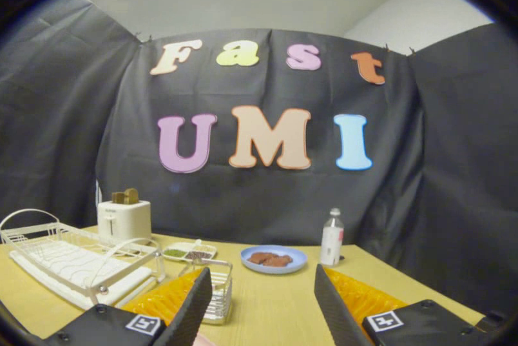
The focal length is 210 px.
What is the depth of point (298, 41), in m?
0.965
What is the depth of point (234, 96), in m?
0.947
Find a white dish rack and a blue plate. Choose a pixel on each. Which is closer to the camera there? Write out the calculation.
White dish rack: at (96, 266), depth ≈ 34.3 cm
Blue plate: at (285, 251), depth ≈ 64.4 cm
Depths: 34.3 < 64.4
Closer: white dish rack
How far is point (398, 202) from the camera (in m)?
0.848
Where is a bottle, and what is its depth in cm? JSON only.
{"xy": [334, 228], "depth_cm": 56.7}
